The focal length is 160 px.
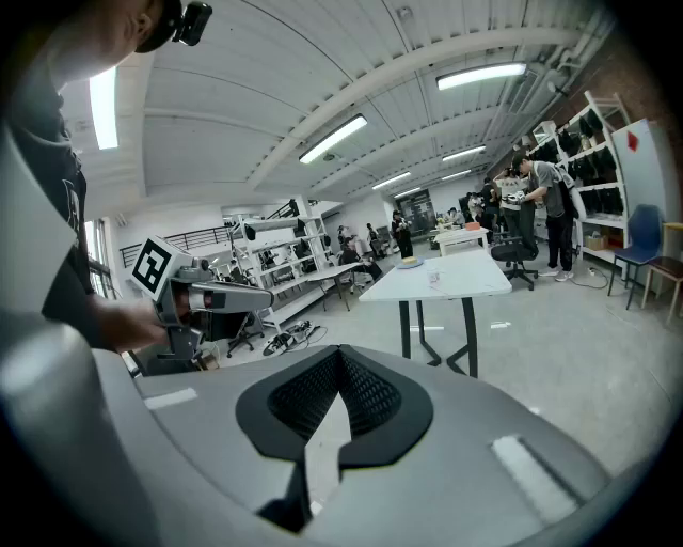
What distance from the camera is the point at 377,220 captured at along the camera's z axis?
542.1 cm

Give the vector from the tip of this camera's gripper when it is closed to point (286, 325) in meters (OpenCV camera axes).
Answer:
(-0.987, 0.991, 2.595)

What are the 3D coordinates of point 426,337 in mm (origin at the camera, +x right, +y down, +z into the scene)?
(812, 678, 1382)

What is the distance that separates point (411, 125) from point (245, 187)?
359.5 centimetres

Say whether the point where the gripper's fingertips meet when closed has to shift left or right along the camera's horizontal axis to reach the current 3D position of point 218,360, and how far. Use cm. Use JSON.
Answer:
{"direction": "left", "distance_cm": 189.4}

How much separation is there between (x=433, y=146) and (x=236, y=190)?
5028 mm

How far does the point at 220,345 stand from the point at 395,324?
2953 mm

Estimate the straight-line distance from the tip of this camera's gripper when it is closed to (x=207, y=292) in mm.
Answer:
187

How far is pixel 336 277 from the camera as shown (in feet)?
7.983

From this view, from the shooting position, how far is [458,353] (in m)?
0.995

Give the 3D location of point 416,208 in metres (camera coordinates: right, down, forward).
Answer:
(2.787, -2.171, 5.532)

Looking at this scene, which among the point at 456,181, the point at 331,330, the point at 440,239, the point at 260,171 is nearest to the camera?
the point at 440,239

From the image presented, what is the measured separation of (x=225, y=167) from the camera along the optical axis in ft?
6.999

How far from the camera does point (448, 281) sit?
697mm

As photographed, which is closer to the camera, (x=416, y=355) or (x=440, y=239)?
(x=416, y=355)

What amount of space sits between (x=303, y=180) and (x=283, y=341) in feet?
12.065

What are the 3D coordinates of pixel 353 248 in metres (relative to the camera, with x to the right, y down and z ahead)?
(0.252, -0.404, 3.484)

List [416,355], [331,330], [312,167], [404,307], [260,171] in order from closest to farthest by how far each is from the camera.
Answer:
1. [404,307]
2. [416,355]
3. [331,330]
4. [260,171]
5. [312,167]

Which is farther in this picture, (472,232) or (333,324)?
(333,324)

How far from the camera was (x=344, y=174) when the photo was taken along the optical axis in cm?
380.4

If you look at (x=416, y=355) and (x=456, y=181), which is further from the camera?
(x=456, y=181)

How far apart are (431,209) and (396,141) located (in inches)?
132.16

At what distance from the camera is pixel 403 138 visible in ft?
9.085

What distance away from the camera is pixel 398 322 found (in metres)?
1.850

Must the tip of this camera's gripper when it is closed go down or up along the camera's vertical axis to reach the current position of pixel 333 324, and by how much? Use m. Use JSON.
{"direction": "down", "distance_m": 0.794}

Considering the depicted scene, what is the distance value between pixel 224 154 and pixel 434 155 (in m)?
5.433

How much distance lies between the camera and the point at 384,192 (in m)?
5.461
